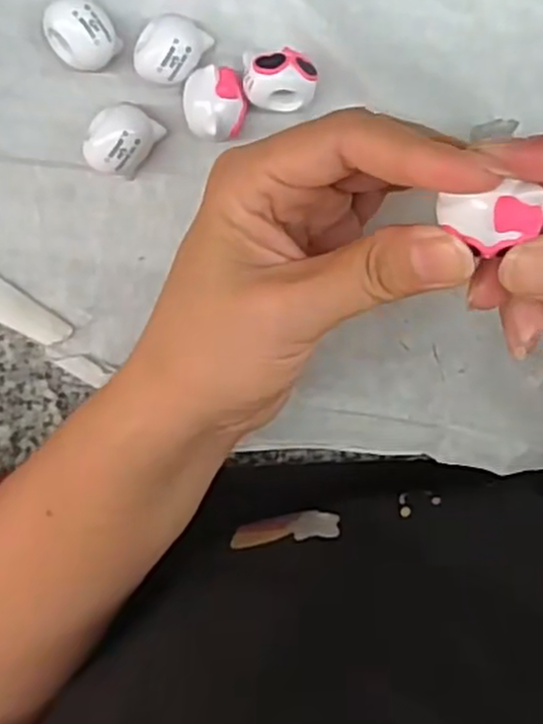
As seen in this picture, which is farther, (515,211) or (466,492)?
(466,492)

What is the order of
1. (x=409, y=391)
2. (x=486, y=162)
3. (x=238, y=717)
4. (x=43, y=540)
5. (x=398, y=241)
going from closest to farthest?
1. (x=486, y=162)
2. (x=398, y=241)
3. (x=238, y=717)
4. (x=43, y=540)
5. (x=409, y=391)

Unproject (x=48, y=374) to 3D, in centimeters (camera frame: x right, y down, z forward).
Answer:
(-8.0, 0.3, 28.7)

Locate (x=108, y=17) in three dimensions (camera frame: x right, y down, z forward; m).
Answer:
(-0.058, -0.122, 0.254)

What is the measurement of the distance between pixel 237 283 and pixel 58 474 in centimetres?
9.6

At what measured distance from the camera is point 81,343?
11.19 inches

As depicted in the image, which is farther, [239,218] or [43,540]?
[43,540]

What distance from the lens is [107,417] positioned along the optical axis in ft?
0.763

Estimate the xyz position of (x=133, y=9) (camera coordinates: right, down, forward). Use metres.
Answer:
(-0.050, -0.127, 0.258)

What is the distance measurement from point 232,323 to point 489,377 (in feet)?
0.421

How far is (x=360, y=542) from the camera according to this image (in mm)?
281

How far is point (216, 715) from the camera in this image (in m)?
0.226

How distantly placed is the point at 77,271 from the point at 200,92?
0.080 metres

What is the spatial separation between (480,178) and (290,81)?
110 millimetres

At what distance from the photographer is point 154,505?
253 millimetres

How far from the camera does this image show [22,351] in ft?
0.941

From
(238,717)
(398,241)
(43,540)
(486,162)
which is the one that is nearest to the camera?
(486,162)

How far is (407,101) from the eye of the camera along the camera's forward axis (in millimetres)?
261

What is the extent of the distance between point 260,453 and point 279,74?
14.0 cm

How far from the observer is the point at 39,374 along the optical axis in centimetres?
28.8

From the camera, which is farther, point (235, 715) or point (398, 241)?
point (235, 715)

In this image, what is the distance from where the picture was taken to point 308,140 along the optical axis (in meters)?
0.178
